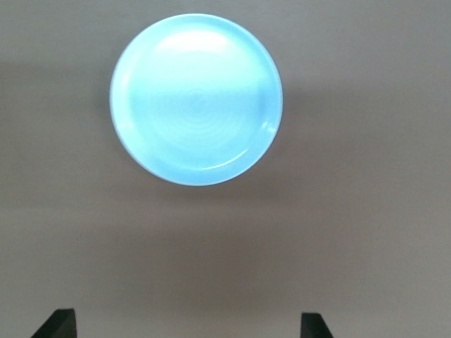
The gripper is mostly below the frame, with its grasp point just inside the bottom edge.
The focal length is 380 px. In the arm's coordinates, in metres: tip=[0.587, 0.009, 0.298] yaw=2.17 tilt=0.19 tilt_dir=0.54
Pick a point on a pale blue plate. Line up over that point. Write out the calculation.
Pale blue plate: at (196, 92)
Spot straight below the gripper: (207, 155)
Error right in the image ≈ -0.012 m
Error up in the image ≈ 0.073 m
Image right, in the arm's axes = (cos(yaw), sin(yaw)) = (cos(2.17), sin(2.17)) = (-0.564, 0.826)
Image up, in the arm's axes = (-sin(yaw), cos(yaw)) = (-0.826, -0.564)
Move = error right · image right + error up · image up = -0.012 · (-0.564, 0.826) + 0.073 · (-0.826, -0.564) = (-0.054, -0.051) m
New position = tip + move = (0.587, 0.009) + (-0.054, -0.051) = (0.533, -0.042) m
Distance to move = √((-0.054)² + (-0.051)²) = 0.074 m
Lined up to begin with (within 0.02 m)? 0.074 ≥ 0.02, so no
